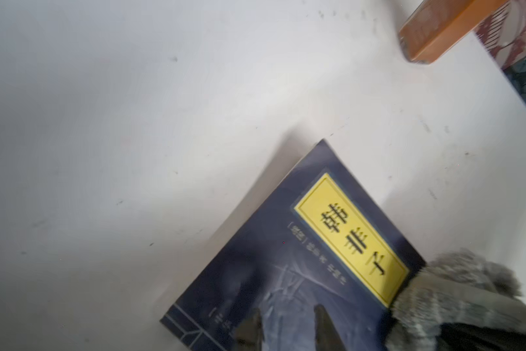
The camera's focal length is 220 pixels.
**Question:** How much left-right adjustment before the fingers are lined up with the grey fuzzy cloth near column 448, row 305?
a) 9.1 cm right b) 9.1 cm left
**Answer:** a

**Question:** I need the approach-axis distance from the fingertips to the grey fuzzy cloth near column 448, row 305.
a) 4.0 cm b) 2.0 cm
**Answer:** b

